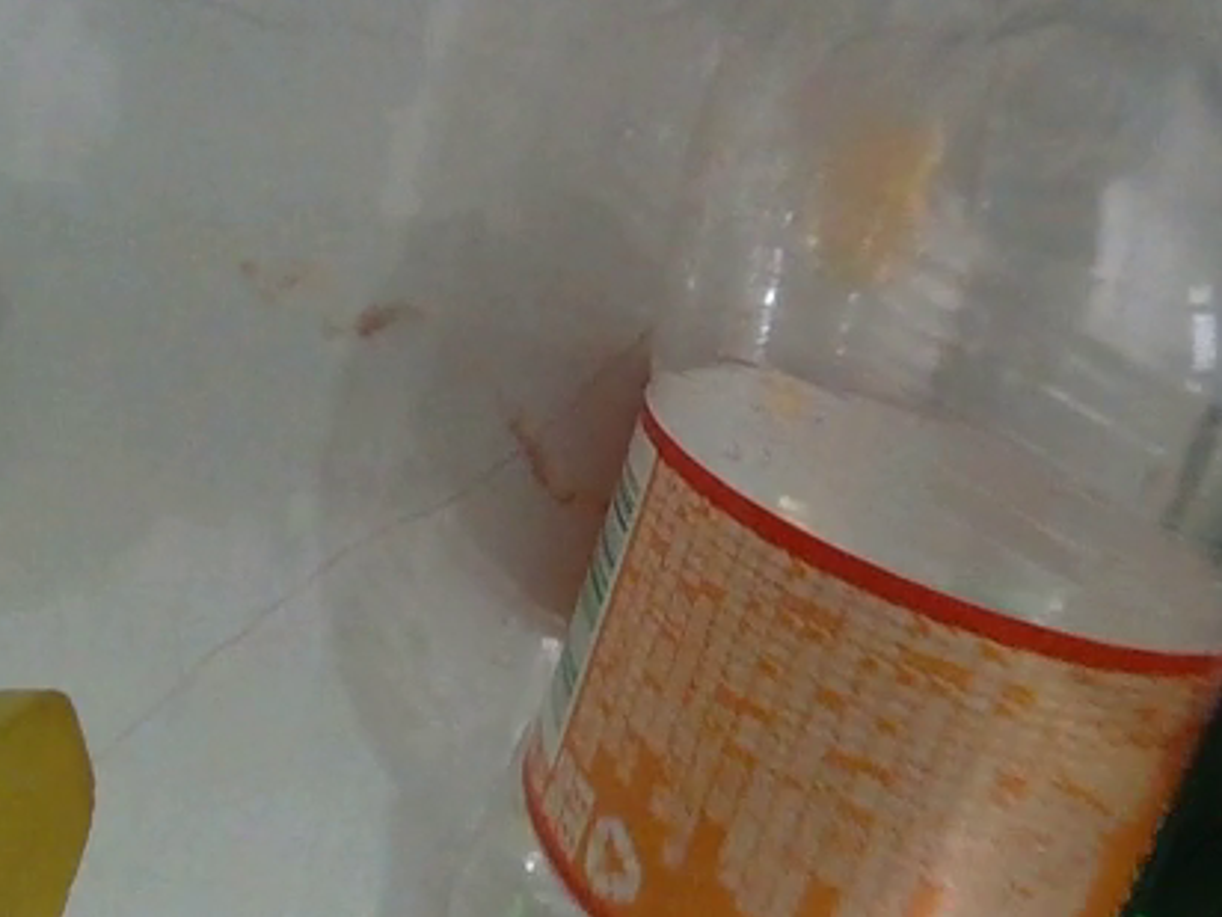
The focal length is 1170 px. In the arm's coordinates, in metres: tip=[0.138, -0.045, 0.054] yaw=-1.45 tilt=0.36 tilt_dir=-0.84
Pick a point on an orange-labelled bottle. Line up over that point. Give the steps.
Orange-labelled bottle: at (897, 731)
Where the gripper would land: (669, 758)
Error right in the picture ≈ 0.013 m
Error up in the picture ≈ 0.007 m
Picture right, in the arm's axes = (cos(yaw), sin(yaw)) = (cos(-1.45), sin(-1.45)) = (0.121, -0.993)
Picture up, in the arm's axes = (-sin(yaw), cos(yaw)) = (0.993, 0.121)
Move = error right × picture right + error up × picture up = 0.013 × (0.121, -0.993) + 0.007 × (0.993, 0.121) = (0.009, -0.012) m
Target = tip + move = (0.138, -0.045) + (0.009, -0.012) = (0.147, -0.057) m
Length of the move = √(0.009² + (-0.012)²) = 0.015 m
Already lined up (within 0.02 m)? 0.015 < 0.02, so yes
